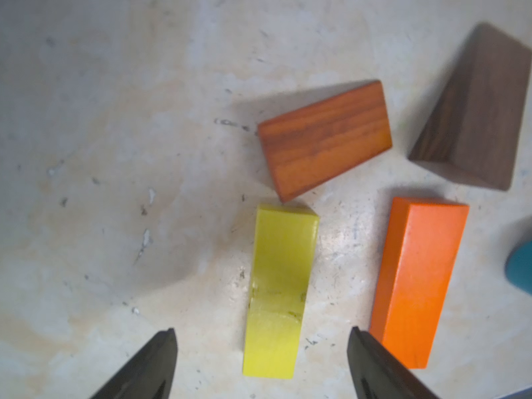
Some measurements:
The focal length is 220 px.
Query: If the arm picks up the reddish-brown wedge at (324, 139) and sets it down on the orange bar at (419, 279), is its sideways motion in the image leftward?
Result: No.
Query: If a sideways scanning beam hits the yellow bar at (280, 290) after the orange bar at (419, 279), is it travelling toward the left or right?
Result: Left.
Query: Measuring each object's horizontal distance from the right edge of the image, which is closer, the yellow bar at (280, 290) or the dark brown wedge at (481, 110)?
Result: The dark brown wedge.
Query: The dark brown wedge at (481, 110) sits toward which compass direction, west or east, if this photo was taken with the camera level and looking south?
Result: West.
